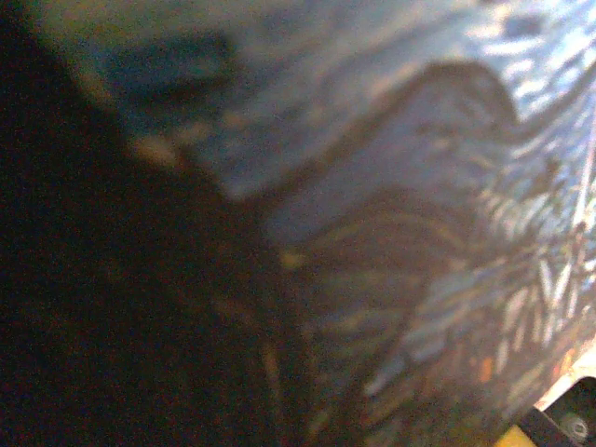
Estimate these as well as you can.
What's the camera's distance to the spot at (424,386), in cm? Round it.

6

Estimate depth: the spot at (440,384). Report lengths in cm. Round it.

6

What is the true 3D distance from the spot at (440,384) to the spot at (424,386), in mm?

3

